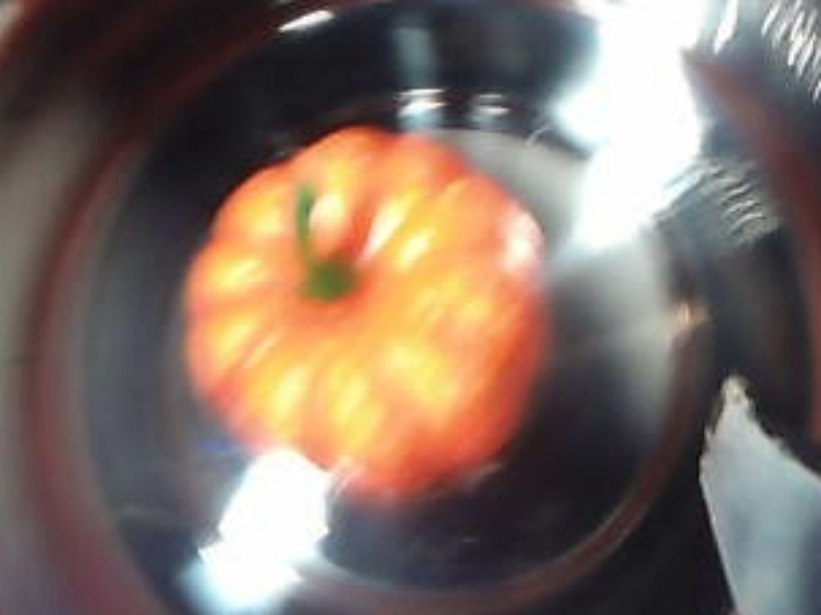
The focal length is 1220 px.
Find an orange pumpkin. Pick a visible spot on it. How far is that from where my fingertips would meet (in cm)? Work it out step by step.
Where the fingertips would meet: pixel (283, 427), depth ≈ 13.4 cm
Orange pumpkin: pixel (367, 307), depth ≈ 24.9 cm
Ahead = object depth - fingertip depth = 24.9 - 13.4 = 11.5 cm
Right of the fingertips ≈ 1.7 cm
Down from the fingertips ≈ -0.2 cm
Distance = √(ahead² + right² + down²) = √(11.5² + 1.7² + (-0.2)²) = 11.6 cm
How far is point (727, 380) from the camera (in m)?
0.291
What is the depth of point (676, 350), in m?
0.301
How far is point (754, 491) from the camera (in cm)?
10.9
